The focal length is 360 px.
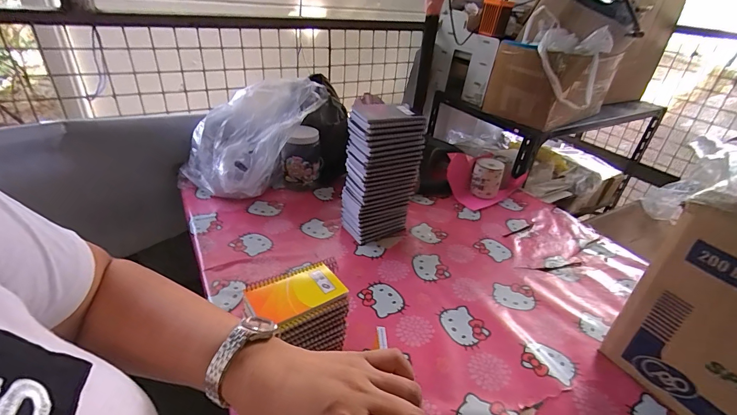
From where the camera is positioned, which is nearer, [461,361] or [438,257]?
[461,361]

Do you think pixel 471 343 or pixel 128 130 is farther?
pixel 128 130

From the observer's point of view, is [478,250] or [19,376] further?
[478,250]

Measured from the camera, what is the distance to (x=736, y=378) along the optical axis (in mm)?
449

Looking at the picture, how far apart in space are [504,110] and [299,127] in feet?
2.250

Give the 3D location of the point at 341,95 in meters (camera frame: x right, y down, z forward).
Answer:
(-0.092, -0.382, 1.227)

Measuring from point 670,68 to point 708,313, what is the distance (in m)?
1.415

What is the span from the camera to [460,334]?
0.621m

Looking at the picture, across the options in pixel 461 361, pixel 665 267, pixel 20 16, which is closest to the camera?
pixel 665 267

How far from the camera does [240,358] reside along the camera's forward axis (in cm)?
25.9

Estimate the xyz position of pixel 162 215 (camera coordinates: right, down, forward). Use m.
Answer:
(-0.575, 0.023, 1.007)

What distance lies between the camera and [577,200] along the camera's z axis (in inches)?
53.46

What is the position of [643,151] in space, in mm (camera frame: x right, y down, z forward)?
(1186, -242, 1551)

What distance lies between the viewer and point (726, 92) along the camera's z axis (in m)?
1.270

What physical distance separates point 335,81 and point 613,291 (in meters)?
0.973

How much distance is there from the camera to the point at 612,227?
1.450 meters

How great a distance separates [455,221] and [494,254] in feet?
0.468

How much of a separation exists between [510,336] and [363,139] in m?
0.445

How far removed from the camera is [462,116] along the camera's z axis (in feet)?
5.359

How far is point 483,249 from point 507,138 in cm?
104.4

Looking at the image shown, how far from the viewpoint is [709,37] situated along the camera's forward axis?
128.6cm

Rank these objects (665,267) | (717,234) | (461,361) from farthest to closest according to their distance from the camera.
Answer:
(461,361)
(665,267)
(717,234)

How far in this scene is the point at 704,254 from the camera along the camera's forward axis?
0.445m
